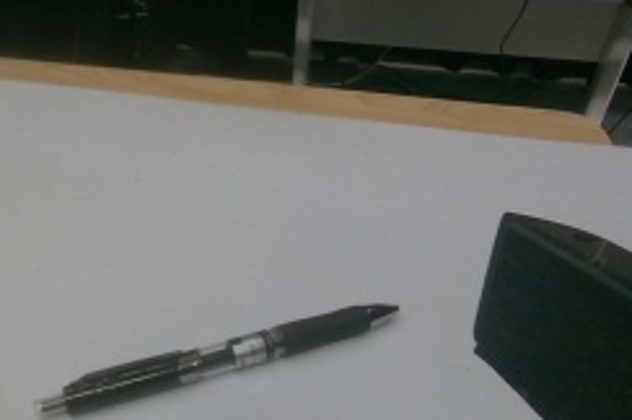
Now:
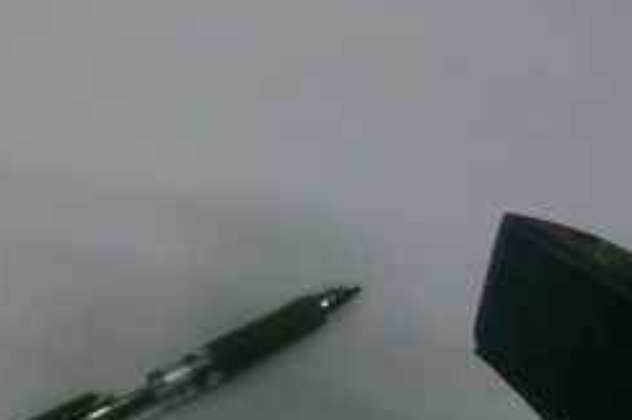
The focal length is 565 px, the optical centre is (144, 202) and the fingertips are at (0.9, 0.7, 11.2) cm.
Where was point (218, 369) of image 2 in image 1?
[283, 346]
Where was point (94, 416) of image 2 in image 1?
[185, 359]
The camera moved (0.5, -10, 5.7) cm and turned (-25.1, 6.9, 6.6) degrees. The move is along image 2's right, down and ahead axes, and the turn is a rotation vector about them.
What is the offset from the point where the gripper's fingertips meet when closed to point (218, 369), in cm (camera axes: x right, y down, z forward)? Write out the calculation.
In image 1: (283, 346)
Lens distortion: small
With the camera's turn undone = (283, 346) rotated by (25.1, -6.9, -6.6) degrees = (212, 81)
Disparity in y = 81 − 369 = -288 px
Pixels from centre = 81 − 202 = -121 px
Depth = (focal length × move down − pixels from centre × move ahead) / disparity = (565 × (-10) − (-121) × 5.7) / (-288) = (-5650 − (-689.7)) / (-288) = -4960.3 / (-288) = 17.2 cm
Right of the camera = (x − centre x) × depth / focal length = (218 − 144) × 17.2 / 565 = 2.3 cm
Down from the camera = (y − centre y) × depth / focal length = (369 − 202) × 17.2 / 565 = 5.1 cm
Offset = (right, down, depth) − fingertips = (2.3, 5.1, 17.2) − (0.9, 0.7, 11.2) = (1.4, 4.4, 6.0) cm
Would the fingertips close on that exact spot? no
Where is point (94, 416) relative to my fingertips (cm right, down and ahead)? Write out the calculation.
In image 1: (185, 359)
Lens distortion: small
With the camera's turn undone = (185, 359) rotated by (25.1, -6.9, -6.6) degrees = (119, 105)
Disparity in y = 105 − 416 = -311 px
Pixels from centre = 105 − 202 = -97 px
Depth = (focal length × move down − pixels from centre × move ahead) / disparity = (565 × (-10) − (-97) × 5.7) / (-311) = (-5650 − (-552.9)) / (-311) = -5097.1 / (-311) = 16.4 cm
Right of the camera = (x − centre x) × depth / focal length = (94 − 144) × 16.4 / 565 = -1.5 cm
Down from the camera = (y − centre y) × depth / focal length = (416 − 202) × 16.4 / 565 = 6.2 cm
Offset = (right, down, depth) − fingertips = (-1.5, 6.2, 16.4) − (0.9, 0.7, 11.2) = (-2.4, 5.5, 5.2) cm
Would the fingertips close on that exact spot? no
